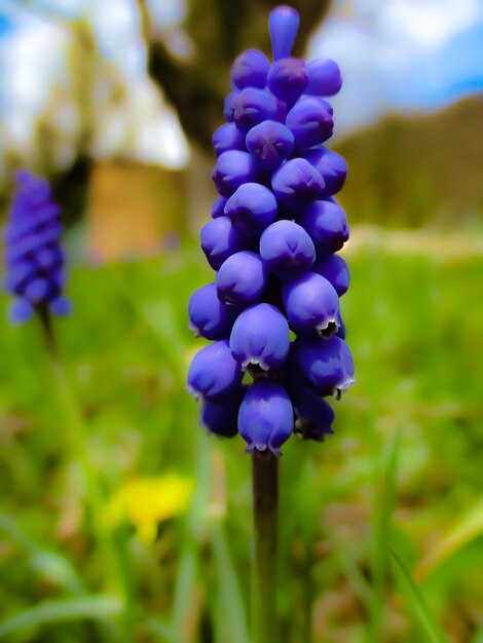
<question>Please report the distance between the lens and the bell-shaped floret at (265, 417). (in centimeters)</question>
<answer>7.2 cm from the camera.</answer>
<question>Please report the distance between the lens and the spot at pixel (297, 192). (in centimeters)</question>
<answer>7.3 cm from the camera.</answer>
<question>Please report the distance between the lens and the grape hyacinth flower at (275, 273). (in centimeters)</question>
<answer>7.5 cm from the camera.</answer>
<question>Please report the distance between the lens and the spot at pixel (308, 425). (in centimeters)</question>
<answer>7.9 cm from the camera.</answer>
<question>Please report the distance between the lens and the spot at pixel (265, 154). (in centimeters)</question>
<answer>7.4 cm from the camera.</answer>
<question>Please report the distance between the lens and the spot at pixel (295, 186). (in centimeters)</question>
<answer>7.3 cm from the camera.</answer>
